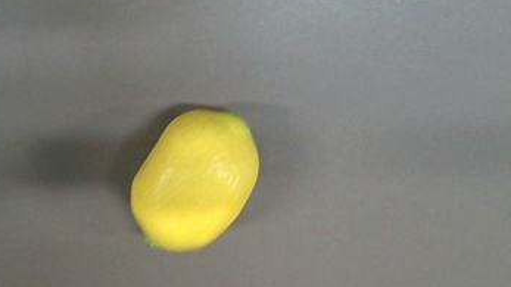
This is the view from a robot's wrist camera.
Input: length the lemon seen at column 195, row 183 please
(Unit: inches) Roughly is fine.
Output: 3
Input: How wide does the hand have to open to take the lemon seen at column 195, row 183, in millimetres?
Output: 57
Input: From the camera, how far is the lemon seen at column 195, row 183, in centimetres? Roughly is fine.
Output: 29
